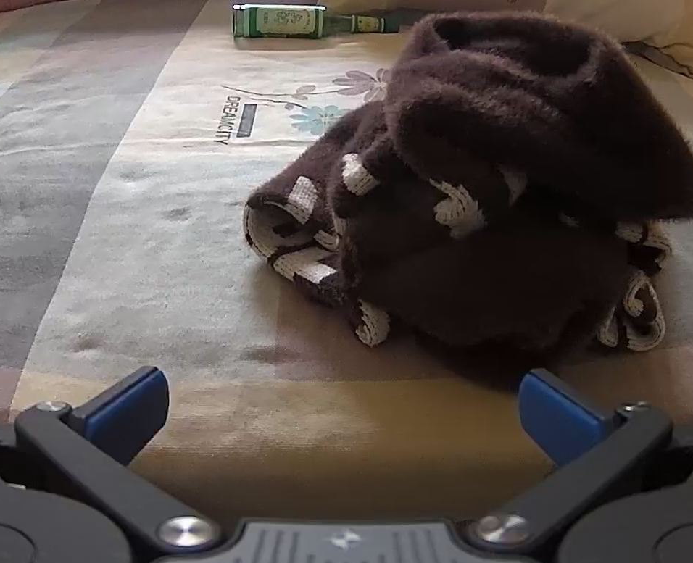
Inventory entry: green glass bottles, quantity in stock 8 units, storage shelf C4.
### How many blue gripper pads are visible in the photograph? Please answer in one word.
Two

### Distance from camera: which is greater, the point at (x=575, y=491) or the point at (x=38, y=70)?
the point at (x=38, y=70)

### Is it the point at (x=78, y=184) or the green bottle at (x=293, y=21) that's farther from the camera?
the green bottle at (x=293, y=21)

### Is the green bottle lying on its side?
Yes, the green bottle is lying on its side.

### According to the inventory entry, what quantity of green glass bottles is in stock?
8 units

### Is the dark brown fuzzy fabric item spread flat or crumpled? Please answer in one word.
Crumpled

